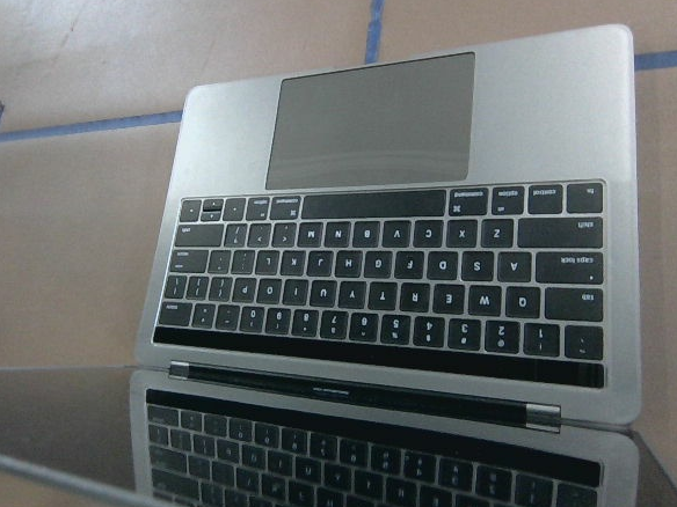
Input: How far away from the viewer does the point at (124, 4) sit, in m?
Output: It's roughly 0.500 m from the lens.
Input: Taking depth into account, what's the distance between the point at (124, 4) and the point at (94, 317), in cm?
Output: roughly 30.0 cm
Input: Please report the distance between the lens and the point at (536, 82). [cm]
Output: Looks like 30.9 cm.
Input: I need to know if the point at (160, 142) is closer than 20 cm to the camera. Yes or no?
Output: No
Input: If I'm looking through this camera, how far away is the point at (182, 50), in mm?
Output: Maybe 450 mm.
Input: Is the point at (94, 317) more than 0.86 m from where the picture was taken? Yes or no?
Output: No
